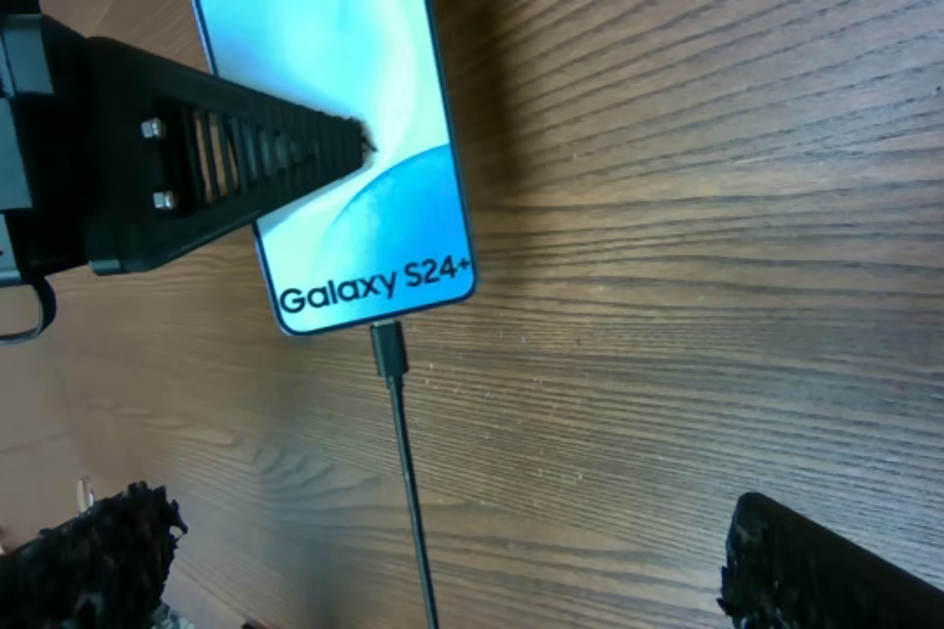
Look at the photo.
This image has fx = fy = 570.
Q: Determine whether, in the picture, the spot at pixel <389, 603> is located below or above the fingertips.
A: below
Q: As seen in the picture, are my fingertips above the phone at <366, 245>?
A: no
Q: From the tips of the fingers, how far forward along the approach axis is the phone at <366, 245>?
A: ~5 inches
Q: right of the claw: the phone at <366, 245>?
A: no
